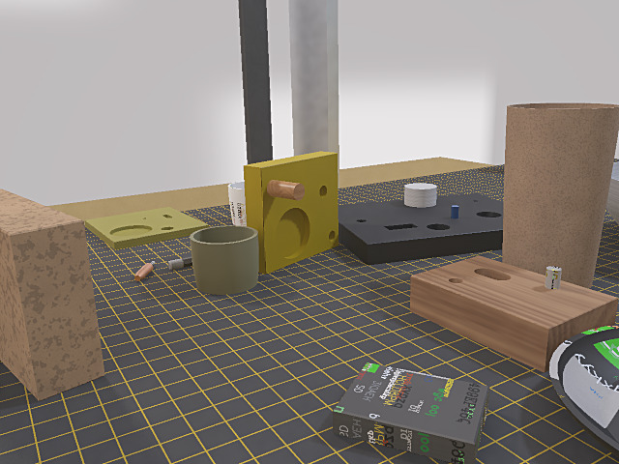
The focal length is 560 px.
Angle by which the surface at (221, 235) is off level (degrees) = 89
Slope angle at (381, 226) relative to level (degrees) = 1
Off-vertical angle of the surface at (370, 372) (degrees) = 90
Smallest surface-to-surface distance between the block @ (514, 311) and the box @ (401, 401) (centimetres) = 5.8
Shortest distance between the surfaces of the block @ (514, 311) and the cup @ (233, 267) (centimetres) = 13.7
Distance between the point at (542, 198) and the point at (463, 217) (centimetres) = 17.8
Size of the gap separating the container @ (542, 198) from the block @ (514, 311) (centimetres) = 2.7
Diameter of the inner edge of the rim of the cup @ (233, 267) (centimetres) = 5.3
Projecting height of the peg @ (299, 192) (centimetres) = 3.2
